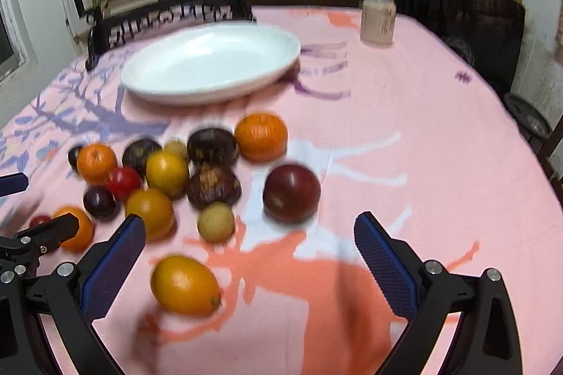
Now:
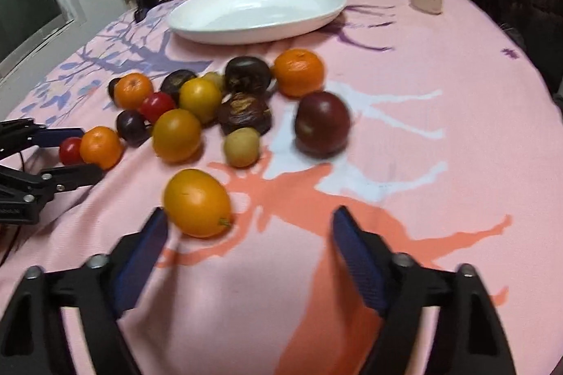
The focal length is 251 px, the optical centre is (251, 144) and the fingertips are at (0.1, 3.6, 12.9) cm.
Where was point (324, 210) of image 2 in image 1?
[303, 275]
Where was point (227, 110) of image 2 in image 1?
[197, 186]
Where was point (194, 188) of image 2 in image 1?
[180, 277]
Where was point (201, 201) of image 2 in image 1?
[190, 289]
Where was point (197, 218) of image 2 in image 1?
[189, 300]
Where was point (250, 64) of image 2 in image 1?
[214, 136]
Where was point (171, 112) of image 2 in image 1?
[140, 192]
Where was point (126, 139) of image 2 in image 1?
[95, 216]
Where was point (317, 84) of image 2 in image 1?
[281, 149]
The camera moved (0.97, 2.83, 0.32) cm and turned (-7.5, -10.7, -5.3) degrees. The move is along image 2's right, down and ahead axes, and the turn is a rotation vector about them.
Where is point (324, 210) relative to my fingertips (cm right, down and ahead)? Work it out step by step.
Match in image 1: (303, 275)
Lens distortion: too large to triangulate
Depth: about 13.5 cm
Right of the camera: about 4.1 cm
Down from the camera: about 3.8 cm
From the fingertips = (right, down, depth) - fingertips = (4.1, 3.8, 13.5) - (0.1, 3.6, 12.9) = (4.0, 0.2, 0.6) cm
Between the fingers? maybe
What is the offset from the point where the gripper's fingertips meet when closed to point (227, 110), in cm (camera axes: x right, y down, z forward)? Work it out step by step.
Match in image 1: (197, 186)
Lens distortion: small
Without the rotation = (197, 186) rotated by (7.5, 10.7, 5.3) degrees = (243, 149)
Shift in y = 149 - 110 = 39 px
Pixels from centre = 149 - 144 = 5 px
Depth = (focal length * move down - pixels from centre * move ahead) / shift = (251 * 2.83 - 5 * 0.32) / 39 = (710.33 - 1.6) / 39 = 708.73 / 39 = 18.2 cm
Right of the camera = (x - centre x) * depth / focal length = (227 - 251) * 18.2 / 251 = -1.7 cm
Down from the camera = (y - centre y) * depth / focal length = (110 - 144) * 18.2 / 251 = -2.5 cm
From the fingertips = (right, down, depth) - fingertips = (-1.7, -2.5, 18.2) - (0.1, 3.6, 12.9) = (-1.8, -6.1, 5.3) cm
Between the fingers? no
